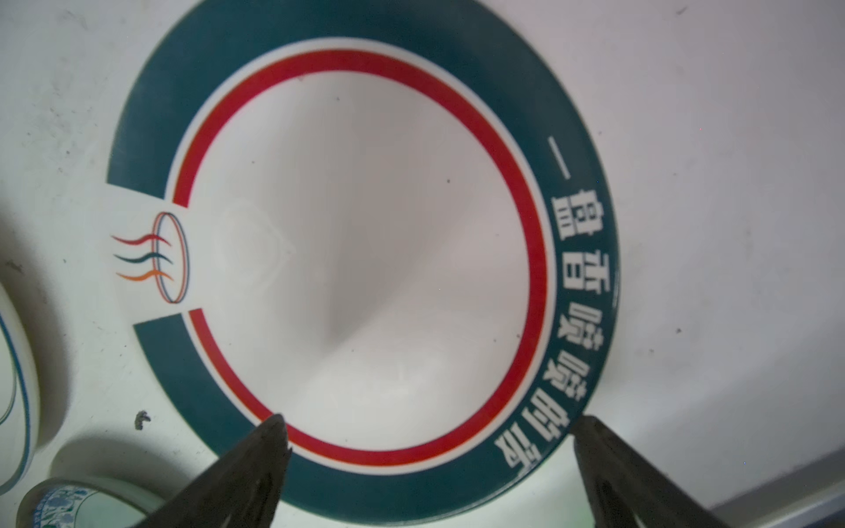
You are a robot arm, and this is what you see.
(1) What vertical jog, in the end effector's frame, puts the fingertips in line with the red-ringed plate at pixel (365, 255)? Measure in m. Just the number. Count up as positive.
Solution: 0.039
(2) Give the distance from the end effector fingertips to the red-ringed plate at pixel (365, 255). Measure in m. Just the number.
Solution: 0.060
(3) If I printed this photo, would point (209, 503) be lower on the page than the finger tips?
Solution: yes
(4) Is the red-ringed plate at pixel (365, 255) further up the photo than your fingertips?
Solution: yes
